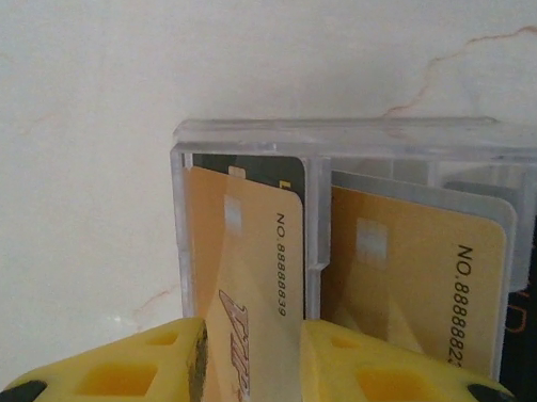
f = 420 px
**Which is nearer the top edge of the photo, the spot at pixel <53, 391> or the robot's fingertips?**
the robot's fingertips

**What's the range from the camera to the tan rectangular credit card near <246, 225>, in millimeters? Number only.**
98

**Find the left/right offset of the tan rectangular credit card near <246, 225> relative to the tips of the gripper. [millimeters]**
left by 2

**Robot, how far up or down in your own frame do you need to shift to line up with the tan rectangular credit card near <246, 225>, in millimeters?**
up by 20

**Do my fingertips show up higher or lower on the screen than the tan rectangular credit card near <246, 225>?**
lower

